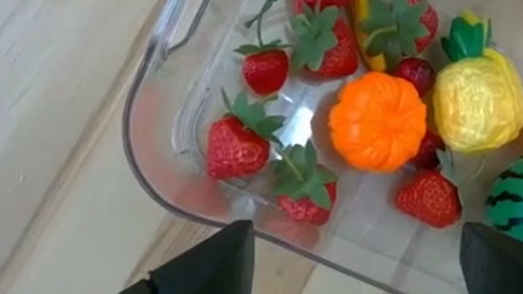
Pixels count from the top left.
Operator: Is the knobbly yellow pineapple in the direction the gripper goes when it moves left in the camera image?
[a] yes
[b] no
Robot: [b] no
Operator: Does dragging the knobbly yellow pineapple leftward take it away from the middle of the image?
[a] no
[b] yes
Robot: [a] no
